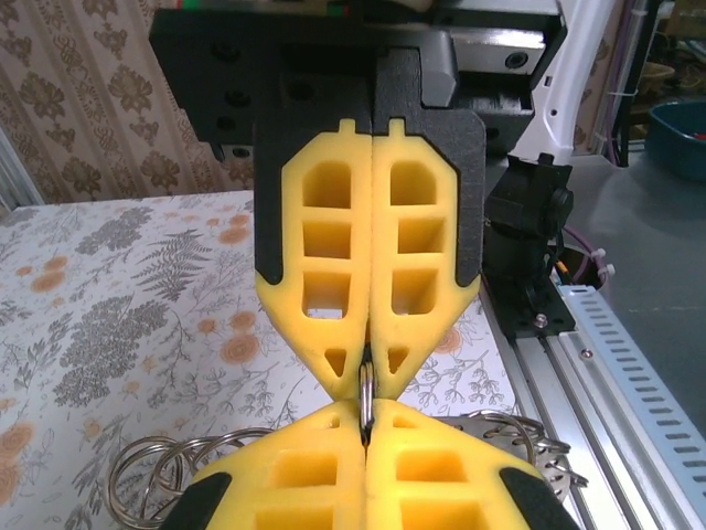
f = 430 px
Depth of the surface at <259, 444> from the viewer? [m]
Approximately 0.07 m.

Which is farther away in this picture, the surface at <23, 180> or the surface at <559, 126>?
The surface at <23, 180> is the farther one.

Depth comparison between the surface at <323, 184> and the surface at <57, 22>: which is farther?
Looks like the surface at <57, 22>.

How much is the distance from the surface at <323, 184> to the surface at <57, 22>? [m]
That's roughly 0.73 m.

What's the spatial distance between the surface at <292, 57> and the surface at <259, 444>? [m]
My estimate is 0.08 m.

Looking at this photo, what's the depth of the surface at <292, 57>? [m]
I'd estimate 0.10 m.

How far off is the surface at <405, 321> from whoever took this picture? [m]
0.10 m, roughly.

